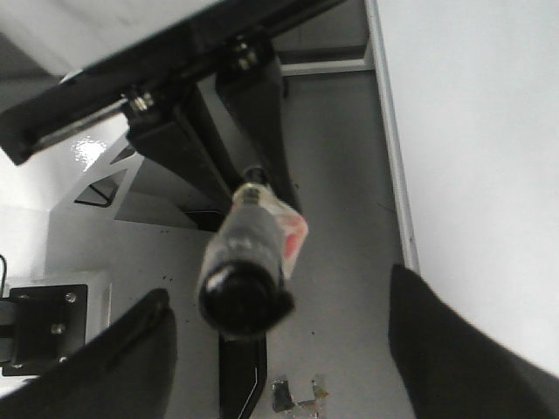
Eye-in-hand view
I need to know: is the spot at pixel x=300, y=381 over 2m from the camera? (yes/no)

no

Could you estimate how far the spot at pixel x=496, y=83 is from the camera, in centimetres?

Depth: 39.3cm.

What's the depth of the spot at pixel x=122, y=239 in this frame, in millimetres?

Around 597mm.

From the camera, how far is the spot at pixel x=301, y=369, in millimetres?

It's roughly 1060mm from the lens.

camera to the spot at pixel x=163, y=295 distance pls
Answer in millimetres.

It's 109mm away.

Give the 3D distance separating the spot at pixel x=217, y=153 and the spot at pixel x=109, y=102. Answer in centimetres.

Just about 4.7cm.

